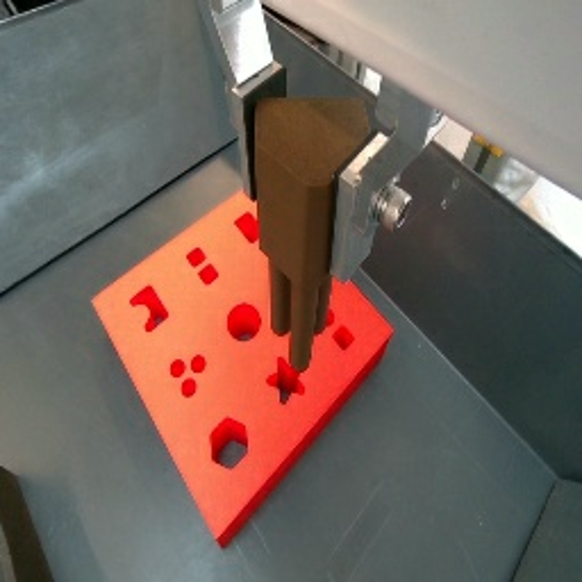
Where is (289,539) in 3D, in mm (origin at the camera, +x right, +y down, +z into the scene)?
(5, 173, 327)

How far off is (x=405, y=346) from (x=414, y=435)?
3.16 inches

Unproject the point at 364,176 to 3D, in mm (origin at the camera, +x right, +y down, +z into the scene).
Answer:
(24, -25, 105)

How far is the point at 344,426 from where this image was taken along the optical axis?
376 millimetres

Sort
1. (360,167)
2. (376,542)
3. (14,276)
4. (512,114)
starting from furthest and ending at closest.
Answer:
(14,276) > (376,542) > (360,167) > (512,114)

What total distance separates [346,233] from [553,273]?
288 millimetres

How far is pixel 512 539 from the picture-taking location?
33.6 cm

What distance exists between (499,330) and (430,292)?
75 mm

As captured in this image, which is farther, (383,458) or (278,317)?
(383,458)

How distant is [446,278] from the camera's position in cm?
38.7

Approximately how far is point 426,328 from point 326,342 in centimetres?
14.2

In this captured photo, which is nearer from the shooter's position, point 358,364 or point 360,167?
point 360,167

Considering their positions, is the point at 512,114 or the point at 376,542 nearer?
the point at 512,114

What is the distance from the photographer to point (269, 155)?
0.382 ft

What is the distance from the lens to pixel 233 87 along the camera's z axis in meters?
0.126

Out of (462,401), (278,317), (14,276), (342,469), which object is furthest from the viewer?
(14,276)

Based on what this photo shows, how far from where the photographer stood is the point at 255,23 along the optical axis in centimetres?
12.3

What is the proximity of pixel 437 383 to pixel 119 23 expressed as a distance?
54.2cm

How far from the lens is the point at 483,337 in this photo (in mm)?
376

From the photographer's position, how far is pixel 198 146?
53.8cm

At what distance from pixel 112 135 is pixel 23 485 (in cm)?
33.1

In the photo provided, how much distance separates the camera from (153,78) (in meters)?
0.505

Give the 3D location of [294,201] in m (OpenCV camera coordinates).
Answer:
(0.003, -0.022, 0.116)
